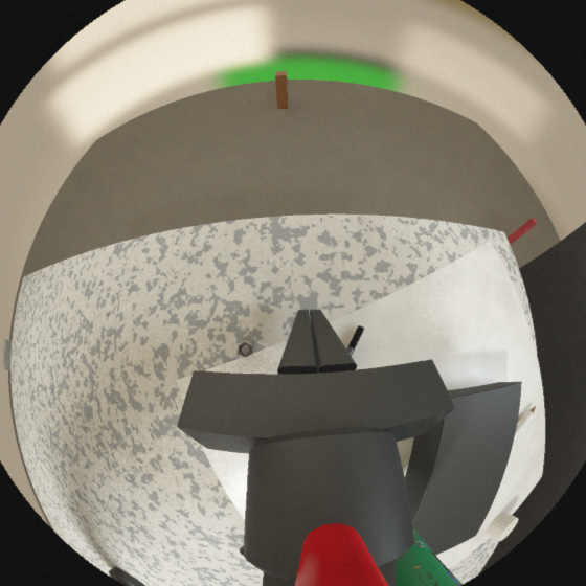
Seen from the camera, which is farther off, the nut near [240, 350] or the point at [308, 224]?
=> the point at [308, 224]
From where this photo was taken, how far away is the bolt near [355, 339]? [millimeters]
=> around 144 mm
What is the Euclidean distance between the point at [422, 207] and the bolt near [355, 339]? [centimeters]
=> around 160.8 cm
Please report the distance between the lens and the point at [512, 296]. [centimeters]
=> around 15.7 cm
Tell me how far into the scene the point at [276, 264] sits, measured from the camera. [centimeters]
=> around 17.2 cm
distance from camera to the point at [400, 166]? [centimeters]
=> around 143.1 cm
